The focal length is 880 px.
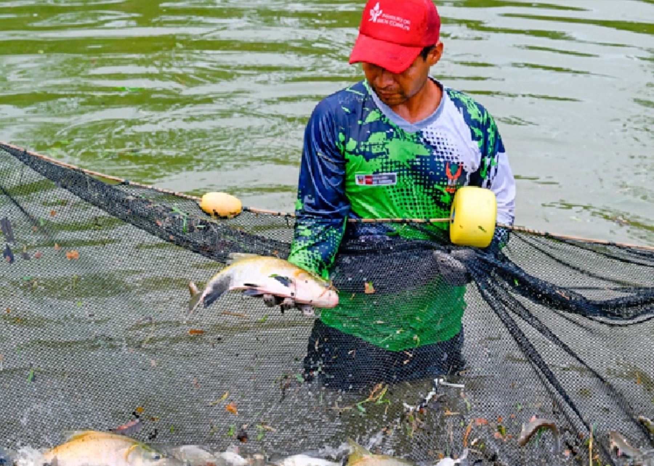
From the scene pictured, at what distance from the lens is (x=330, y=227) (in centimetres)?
401

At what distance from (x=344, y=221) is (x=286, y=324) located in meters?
0.79

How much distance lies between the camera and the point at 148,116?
903 cm

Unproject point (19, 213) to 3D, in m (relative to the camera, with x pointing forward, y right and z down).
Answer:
(4.84, -1.70, -0.11)

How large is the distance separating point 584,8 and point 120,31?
20.6 ft

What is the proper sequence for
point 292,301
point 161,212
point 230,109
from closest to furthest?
point 292,301
point 161,212
point 230,109

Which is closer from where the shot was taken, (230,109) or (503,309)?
(503,309)

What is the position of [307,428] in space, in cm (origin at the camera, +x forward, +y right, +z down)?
(413, -9, 92)

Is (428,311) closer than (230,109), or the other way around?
(428,311)

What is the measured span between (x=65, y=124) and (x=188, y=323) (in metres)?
4.80

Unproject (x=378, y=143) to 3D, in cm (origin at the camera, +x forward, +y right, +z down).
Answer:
(396, 23, -41)

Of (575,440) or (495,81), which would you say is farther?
(495,81)

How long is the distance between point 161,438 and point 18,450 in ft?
2.10

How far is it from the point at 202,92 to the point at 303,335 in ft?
18.5

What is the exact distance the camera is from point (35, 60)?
10.3 metres

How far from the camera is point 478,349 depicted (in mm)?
4297

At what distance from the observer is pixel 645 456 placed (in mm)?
4078

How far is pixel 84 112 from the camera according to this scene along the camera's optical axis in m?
9.06

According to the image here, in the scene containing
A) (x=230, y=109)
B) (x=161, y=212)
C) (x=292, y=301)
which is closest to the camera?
(x=292, y=301)

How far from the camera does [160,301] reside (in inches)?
189

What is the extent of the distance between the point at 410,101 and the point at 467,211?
22.4 inches

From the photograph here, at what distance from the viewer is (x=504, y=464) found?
404 centimetres

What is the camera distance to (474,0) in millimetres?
12305
